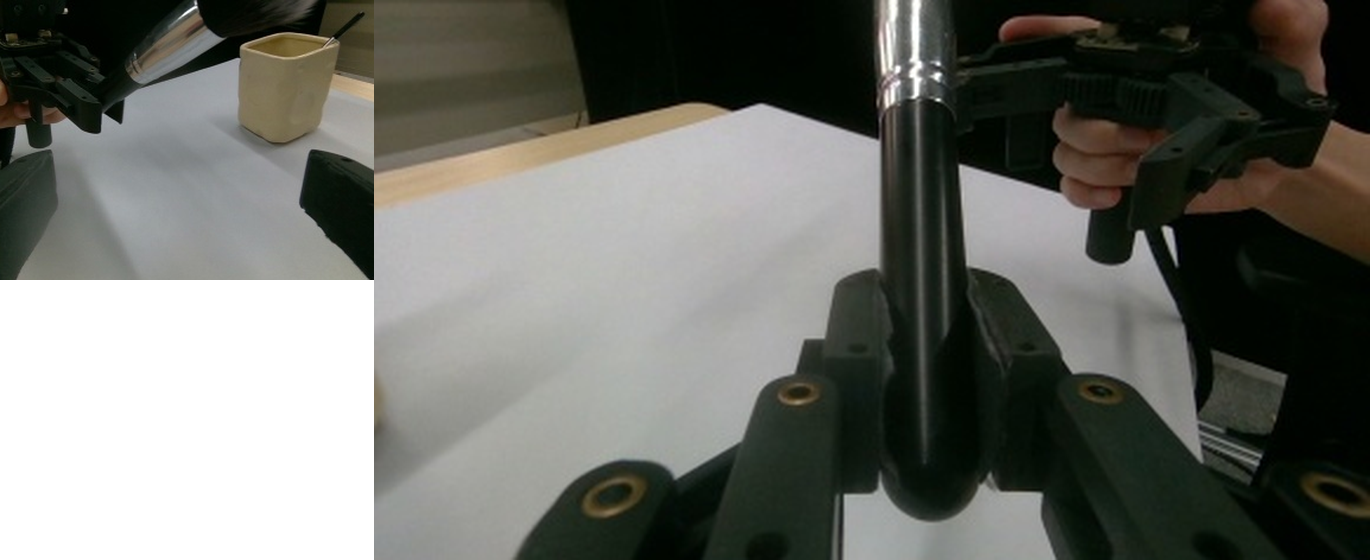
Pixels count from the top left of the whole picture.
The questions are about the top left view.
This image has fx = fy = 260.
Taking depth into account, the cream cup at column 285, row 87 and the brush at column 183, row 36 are 207mm apart.
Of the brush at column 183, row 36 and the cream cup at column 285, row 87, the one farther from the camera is the cream cup.
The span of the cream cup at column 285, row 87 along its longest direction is 137mm.
